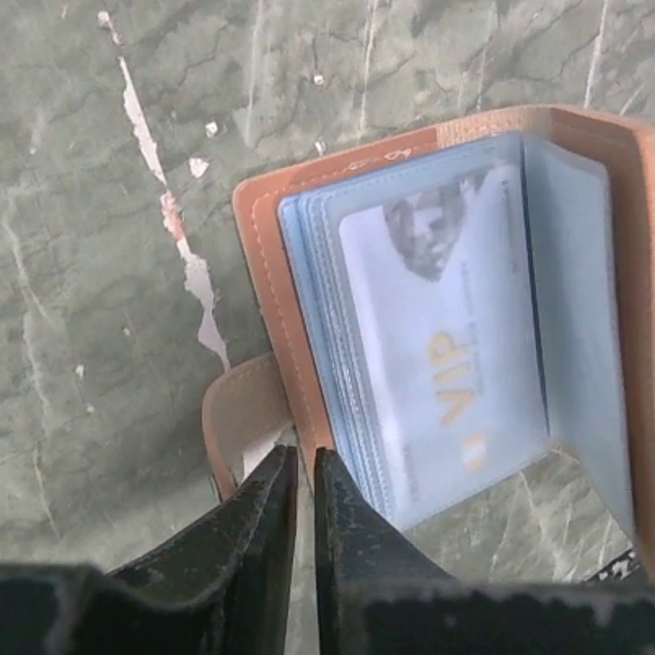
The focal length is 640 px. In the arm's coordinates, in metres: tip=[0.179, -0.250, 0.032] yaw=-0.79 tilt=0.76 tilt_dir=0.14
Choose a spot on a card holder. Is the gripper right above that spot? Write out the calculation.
Card holder: at (269, 393)
Where the gripper would land: (297, 437)
Offset right in the image ~ -0.006 m
Offset up in the image ~ 0.013 m
Image right, in the arm's axes = (cos(yaw), sin(yaw)) = (cos(-0.79), sin(-0.79)) = (0.704, -0.710)
Image up, in the arm's axes = (-sin(yaw), cos(yaw)) = (0.710, 0.704)
Move = offset right * image right + offset up * image up = -0.006 * (0.704, -0.710) + 0.013 * (0.710, 0.704) = (0.005, 0.013) m
New position = tip + move = (0.179, -0.250) + (0.005, 0.013) = (0.184, -0.237) m
Distance to move = sqrt(0.005**2 + 0.013**2) = 0.014 m
Lined up (within 0.02 m)? 0.014 < 0.02, so yes
